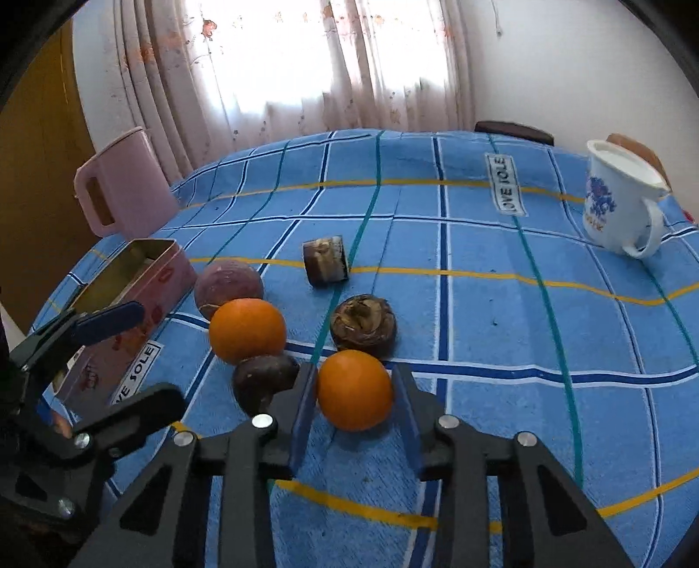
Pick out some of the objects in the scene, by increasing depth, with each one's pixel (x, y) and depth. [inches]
1. dark purple fruit: [255, 380]; 4.7 in
2. brown dried fruit: [366, 323]; 5.7 in
3. reddish purple fruit: [222, 282]; 6.2 in
4. brown cylindrical object: [324, 260]; 7.3 in
5. dark wooden chair: [515, 129]; 52.7 in

